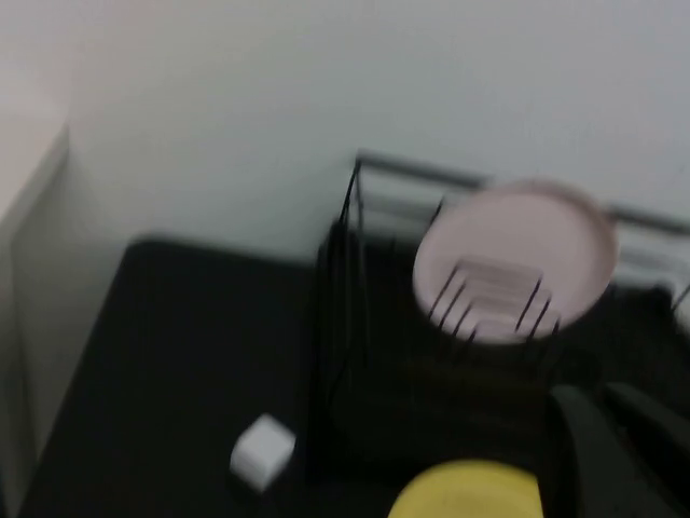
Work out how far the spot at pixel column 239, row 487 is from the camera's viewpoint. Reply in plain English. Looks like 50.1 cm.
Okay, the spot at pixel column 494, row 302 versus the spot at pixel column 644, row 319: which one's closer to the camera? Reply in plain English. It looks like the spot at pixel column 494, row 302 is nearer.
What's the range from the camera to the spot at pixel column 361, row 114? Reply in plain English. Estimated at 63.6 cm.
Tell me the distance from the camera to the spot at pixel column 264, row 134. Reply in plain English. Close to 64.7 cm.
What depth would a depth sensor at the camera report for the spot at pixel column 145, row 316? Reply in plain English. Its depth is about 61.6 cm.
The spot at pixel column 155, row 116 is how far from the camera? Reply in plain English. Depth: 63.3 cm.
